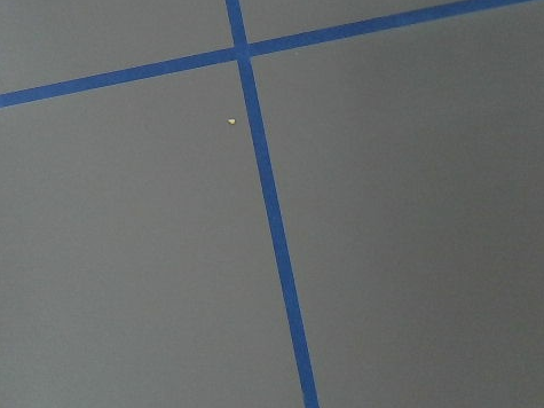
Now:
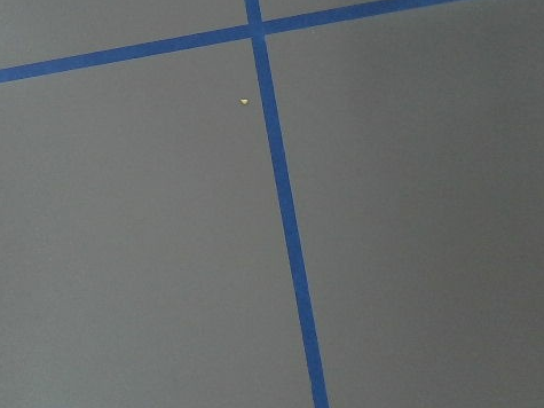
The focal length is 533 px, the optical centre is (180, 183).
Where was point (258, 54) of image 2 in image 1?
[243, 75]
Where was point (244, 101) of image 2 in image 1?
[231, 121]
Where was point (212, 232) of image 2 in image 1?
[204, 247]
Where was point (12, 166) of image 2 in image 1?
[9, 188]
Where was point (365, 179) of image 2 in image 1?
[349, 192]
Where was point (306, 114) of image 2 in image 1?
[291, 131]
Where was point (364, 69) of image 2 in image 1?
[345, 87]
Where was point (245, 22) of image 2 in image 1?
[231, 45]
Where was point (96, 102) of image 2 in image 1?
[89, 125]
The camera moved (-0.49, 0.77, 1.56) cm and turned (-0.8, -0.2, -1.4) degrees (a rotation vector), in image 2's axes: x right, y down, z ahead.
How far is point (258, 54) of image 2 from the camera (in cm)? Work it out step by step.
In image 1: (243, 75)
Lens distortion: small
Corrected for the turn = (243, 75) rotated by (0.8, 0.2, 1.4) degrees = (248, 69)
Parallax in y = 69 - 54 = 15 px
Pixels from centre = 69 - 183 = -114 px
Depth = (focal length * move down - pixels from centre * move ahead) / parallax = (533 * 0.77 - (-114) * 1.56) / 15 = (410.41 - (-177.84)) / 15 = 588.25 / 15 = 39.2 cm
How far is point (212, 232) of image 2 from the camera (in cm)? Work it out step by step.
In image 1: (204, 247)
Lens distortion: small
Corrected for the turn = (204, 247) rotated by (0.8, 0.2, 1.4) degrees = (204, 240)
Parallax in x = 204 - 212 = -8 px, too small to triangulate
Depth ≈ 38.3 cm
